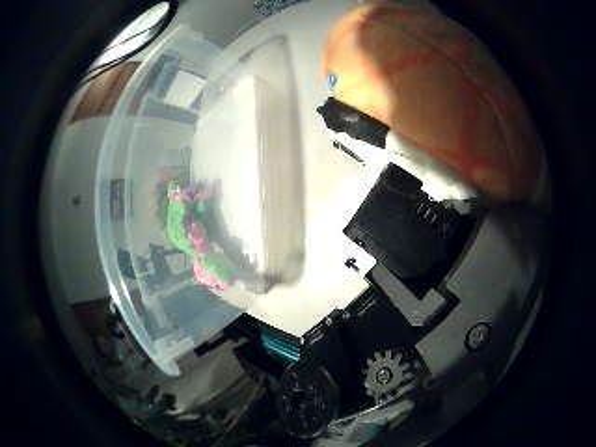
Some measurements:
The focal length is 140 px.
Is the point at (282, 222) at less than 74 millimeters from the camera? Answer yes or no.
no
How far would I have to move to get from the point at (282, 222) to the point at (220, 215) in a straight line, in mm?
~77 millimeters
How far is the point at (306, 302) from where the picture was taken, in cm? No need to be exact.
~18 centimeters
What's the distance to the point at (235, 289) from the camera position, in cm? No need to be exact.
~15 centimeters
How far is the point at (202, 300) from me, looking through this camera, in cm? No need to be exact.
~11 centimeters
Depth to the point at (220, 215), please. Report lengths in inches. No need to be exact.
~5 inches
